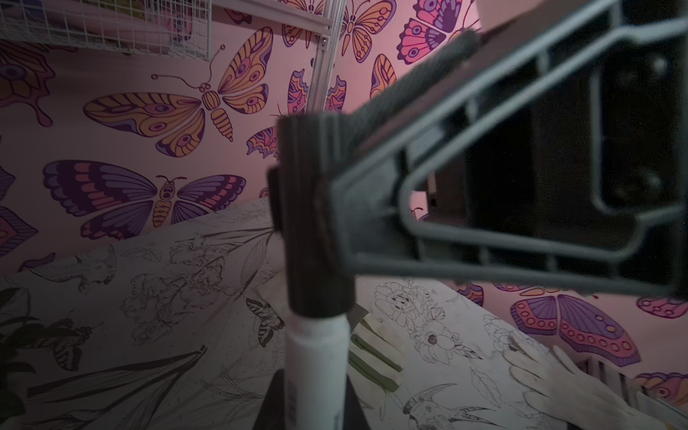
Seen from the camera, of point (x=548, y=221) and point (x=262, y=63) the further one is point (x=262, y=63).
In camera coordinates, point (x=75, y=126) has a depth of 38.6 cm.
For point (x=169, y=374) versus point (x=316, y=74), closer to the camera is point (x=169, y=374).
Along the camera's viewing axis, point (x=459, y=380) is 46.3 cm out.
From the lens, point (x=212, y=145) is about 59.0 cm away.
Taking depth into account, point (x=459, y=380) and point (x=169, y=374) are 41.3 cm apart.
